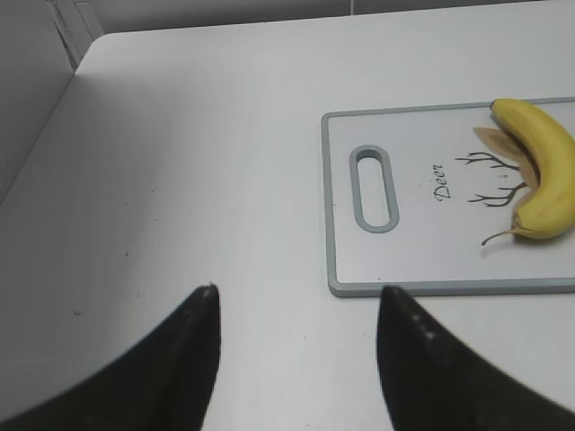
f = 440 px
Let me know the depth of the spot at pixel (265, 203). [cm]
Answer: 42.6
What distance separates the board at (422, 260) from the camera (cm)?
Answer: 36.8
